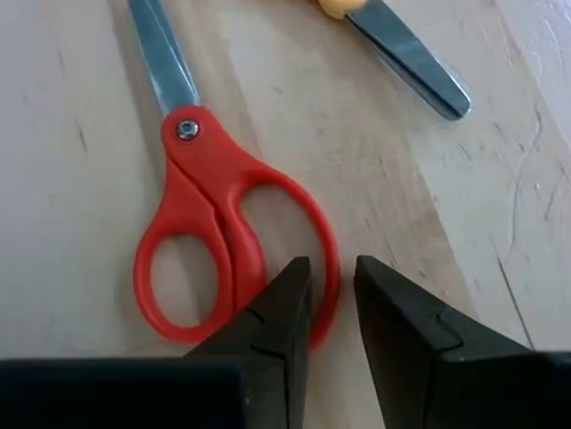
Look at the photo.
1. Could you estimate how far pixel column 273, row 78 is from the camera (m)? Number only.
0.121
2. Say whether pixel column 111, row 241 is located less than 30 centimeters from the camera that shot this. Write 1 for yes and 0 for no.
1
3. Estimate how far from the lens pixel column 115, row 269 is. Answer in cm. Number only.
11.1
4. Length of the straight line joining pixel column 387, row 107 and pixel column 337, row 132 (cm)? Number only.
1.7
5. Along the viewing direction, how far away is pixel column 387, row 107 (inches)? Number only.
4.6
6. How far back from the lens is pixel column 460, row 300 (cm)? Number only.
10.6
